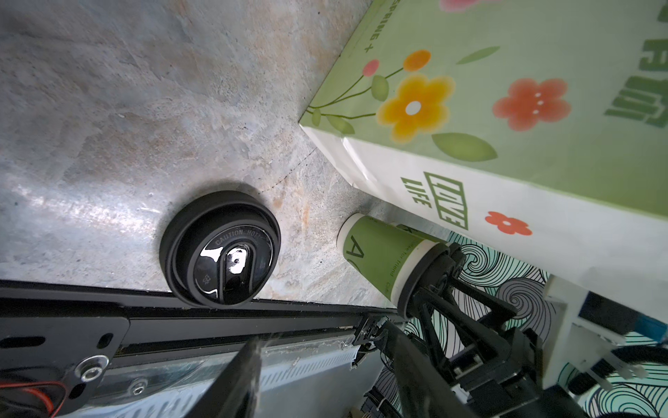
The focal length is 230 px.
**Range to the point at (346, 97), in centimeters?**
17.9 centimetres

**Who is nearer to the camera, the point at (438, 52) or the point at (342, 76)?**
The point at (438, 52)

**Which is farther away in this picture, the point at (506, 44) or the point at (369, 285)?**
The point at (369, 285)

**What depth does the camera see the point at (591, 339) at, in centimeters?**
17.1 centimetres

